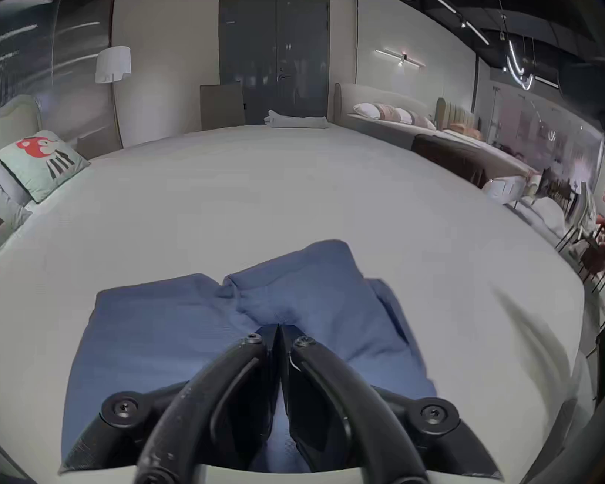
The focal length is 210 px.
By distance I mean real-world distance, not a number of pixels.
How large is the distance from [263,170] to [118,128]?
265.6 centimetres

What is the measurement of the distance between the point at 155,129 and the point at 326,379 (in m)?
2.87

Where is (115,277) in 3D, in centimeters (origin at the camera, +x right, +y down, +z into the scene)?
(-20.6, 4.1, 16.9)

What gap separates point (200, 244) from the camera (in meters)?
0.23

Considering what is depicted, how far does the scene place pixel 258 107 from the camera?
2.30 metres

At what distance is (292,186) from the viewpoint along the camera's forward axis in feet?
1.18

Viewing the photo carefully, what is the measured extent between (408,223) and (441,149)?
1.55m

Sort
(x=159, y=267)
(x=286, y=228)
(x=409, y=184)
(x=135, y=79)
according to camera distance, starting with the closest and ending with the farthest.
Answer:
(x=159, y=267) → (x=286, y=228) → (x=409, y=184) → (x=135, y=79)

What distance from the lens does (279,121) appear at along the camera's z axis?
36.16 inches

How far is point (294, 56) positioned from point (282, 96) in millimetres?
588

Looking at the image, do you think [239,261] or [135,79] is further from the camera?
[135,79]

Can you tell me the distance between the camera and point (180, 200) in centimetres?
31.0

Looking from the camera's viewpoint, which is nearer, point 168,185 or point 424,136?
point 168,185

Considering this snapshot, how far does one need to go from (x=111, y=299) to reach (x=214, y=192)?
0.24 metres

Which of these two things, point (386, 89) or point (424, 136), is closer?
point (424, 136)

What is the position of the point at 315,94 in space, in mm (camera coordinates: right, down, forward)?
(219, -2023, 2437)

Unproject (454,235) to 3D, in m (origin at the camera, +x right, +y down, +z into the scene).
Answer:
(0.234, -0.009, 0.271)

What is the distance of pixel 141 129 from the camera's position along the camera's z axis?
5.799 ft

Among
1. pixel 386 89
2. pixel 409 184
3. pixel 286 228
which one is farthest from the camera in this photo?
pixel 386 89

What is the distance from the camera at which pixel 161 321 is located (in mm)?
133

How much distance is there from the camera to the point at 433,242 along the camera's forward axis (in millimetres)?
251

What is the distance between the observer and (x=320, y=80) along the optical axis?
2.33 meters

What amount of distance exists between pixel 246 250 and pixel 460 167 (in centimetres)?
165.6
